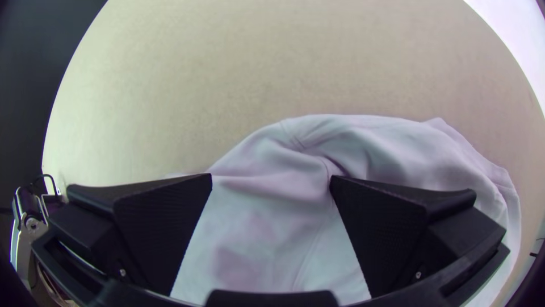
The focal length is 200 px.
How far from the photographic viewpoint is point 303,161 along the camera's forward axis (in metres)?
0.12

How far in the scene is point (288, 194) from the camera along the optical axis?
0.12 metres

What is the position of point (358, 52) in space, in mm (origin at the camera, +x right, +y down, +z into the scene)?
(74, -66, 144)

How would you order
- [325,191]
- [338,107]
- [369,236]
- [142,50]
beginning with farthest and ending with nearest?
[142,50] > [338,107] > [325,191] > [369,236]

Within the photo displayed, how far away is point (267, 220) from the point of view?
122 millimetres

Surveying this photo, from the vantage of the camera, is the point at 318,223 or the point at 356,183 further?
the point at 318,223

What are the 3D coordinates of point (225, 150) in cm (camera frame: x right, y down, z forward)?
(-3.6, 1.6, 14.8)

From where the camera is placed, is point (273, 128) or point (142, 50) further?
point (142, 50)

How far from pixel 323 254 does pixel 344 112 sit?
10.5 centimetres

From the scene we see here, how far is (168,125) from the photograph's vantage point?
16.0cm

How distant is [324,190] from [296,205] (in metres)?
0.02

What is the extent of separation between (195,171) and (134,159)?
0.08 m

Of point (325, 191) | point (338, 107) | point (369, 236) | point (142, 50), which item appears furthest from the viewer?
point (142, 50)

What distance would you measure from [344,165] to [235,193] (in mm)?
74

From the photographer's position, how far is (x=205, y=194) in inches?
3.94

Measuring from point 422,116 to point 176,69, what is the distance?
228 millimetres

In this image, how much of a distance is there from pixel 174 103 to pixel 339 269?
0.20m

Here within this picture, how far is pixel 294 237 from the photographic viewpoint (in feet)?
0.39

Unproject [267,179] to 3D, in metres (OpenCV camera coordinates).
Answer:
(-0.002, 0.032, 0.121)

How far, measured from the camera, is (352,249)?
0.358 ft

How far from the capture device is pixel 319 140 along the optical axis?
0.12 m

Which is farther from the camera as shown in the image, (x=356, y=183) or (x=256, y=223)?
(x=256, y=223)

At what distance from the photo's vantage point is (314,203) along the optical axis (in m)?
0.12
